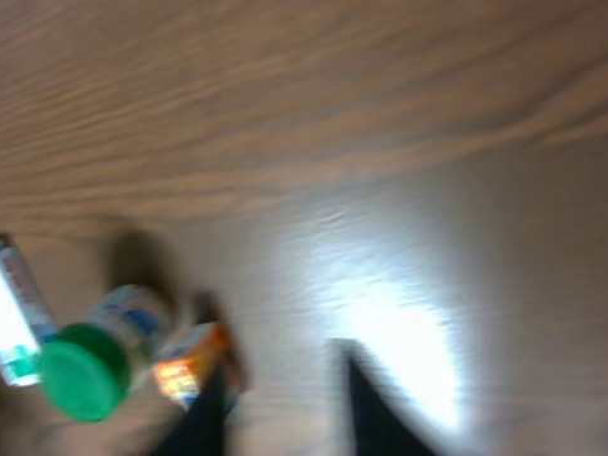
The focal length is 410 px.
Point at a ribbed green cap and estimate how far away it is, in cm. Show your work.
Pixel: (84, 366)
Opposite edges: (53, 341), (117, 405)
Apparent size = sqrt((117 - 53)^2 + (405 - 341)^2) = 91 px
Real size ≈ 5.9 cm
Distance from the camera = focal length * real size / apparent size = 410 * 5.9 / 91 = 26.6 cm
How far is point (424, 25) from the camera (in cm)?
21.9
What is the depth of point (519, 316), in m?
0.255
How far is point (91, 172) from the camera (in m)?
0.313
